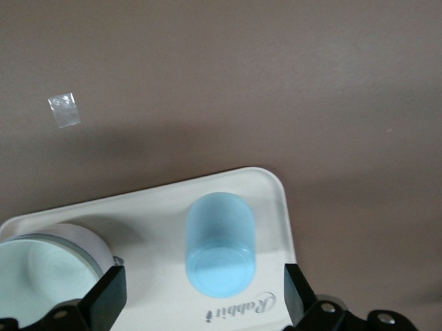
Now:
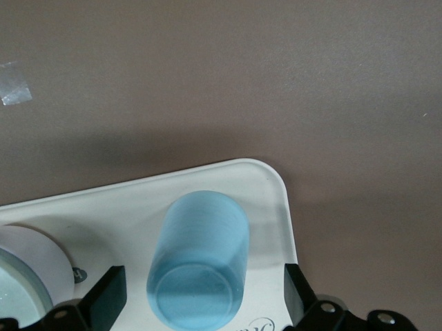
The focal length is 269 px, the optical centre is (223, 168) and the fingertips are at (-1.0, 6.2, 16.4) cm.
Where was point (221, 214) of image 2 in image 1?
[235, 210]
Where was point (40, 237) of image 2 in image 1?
[88, 232]
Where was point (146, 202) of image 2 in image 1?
[171, 202]
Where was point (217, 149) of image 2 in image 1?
[228, 160]
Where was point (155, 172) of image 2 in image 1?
[178, 179]
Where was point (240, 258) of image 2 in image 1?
[253, 242]
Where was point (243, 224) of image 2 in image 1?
[251, 217]
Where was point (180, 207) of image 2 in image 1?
[202, 206]
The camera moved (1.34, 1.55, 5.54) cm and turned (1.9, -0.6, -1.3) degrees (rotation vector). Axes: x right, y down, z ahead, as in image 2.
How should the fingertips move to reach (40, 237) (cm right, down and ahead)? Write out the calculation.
Match in image 1: (88, 232)
Lens distortion: small
With the camera's turn undone = (88, 232) rotated by (-1.9, 0.6, 1.3) degrees = (89, 238)
Shift in x = 89 - 40 = 49 px
Pixels from centre = 89 - 223 = -134 px
Depth = (focal length * move right - pixels from centre * move ahead) / shift = (269 * 1.34 - (-134) * 5.54) / 49 = (360.46 - (-742.36)) / 49 = 1102.82 / 49 = 22.5 cm
Right of the camera ≈ -15.5 cm
Down from the camera ≈ 5.8 cm
From the fingertips = (right, down, depth) - fingertips = (-15.5, 5.8, 22.5) - (-1.0, 6.2, 16.4) = (-14.5, -0.4, 6.1) cm
Between the fingers? no
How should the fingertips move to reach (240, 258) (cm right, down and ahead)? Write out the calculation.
Match in image 1: (253, 242)
Lens distortion: small, but the shift is too small to rely on once the turn is undone
Depth ≈ 16.7 cm
Right of the camera = (x - centre x) * depth / focal length = (240 - 223) * 16.7 / 269 = 1.1 cm
Down from the camera = (y - centre y) * depth / focal length = (258 - 168) * 16.7 / 269 = 5.6 cm
From the fingertips = (right, down, depth) - fingertips = (1.1, 5.6, 16.7) - (-1.0, 6.2, 16.4) = (2.1, -0.6, 0.3) cm
Between the fingers? maybe
